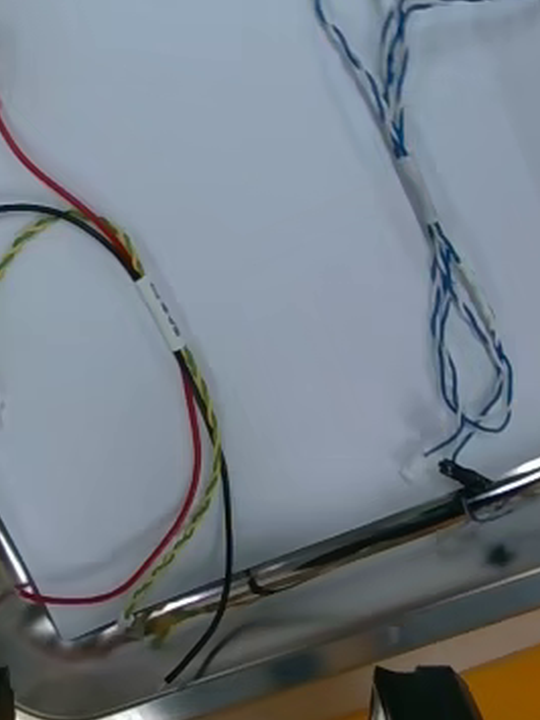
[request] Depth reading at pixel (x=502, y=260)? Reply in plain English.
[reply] 227 mm from the camera.
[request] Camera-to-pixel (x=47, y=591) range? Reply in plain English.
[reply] I'd estimate 261 mm.
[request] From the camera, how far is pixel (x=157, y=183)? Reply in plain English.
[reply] Somewhere near 218 mm.
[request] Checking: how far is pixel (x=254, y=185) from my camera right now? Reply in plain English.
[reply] Maybe 219 mm.
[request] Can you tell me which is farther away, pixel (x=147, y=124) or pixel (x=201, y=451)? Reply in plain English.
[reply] pixel (x=201, y=451)
